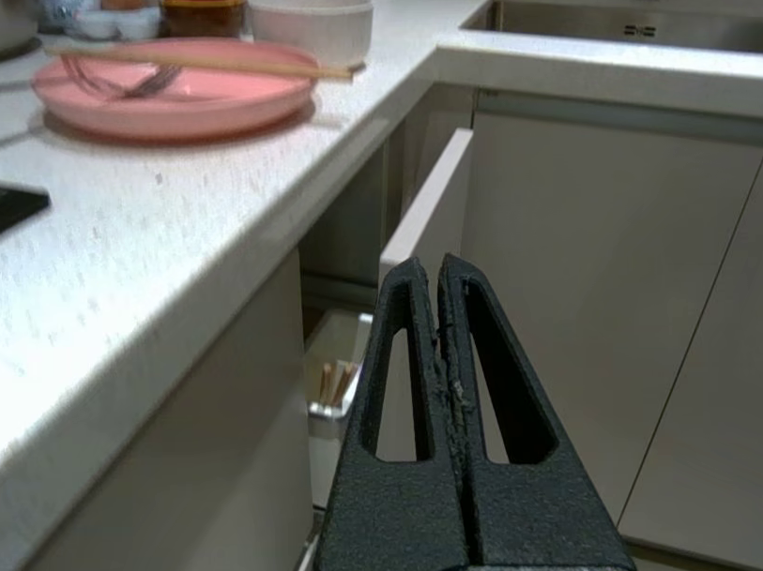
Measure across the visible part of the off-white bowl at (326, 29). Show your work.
Real span ≈ 10.3 cm
Opposite edges: (252, 27), (371, 31)
Span in pixels = √((371 − 252)² + (31 − 27)²) = 119 px
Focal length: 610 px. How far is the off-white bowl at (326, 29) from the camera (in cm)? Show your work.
Depth = focal length × real span ÷ span in pixels = 610 × 10.3 ÷ 119 = 52.8 cm
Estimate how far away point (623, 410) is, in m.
0.90
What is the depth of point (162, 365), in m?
0.24
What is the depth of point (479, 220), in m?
0.80
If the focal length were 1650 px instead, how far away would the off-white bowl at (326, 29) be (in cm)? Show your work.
Depth = focal length × real span ÷ span in pixels = 1650 × 10.3 ÷ 119 = 142.8 cm
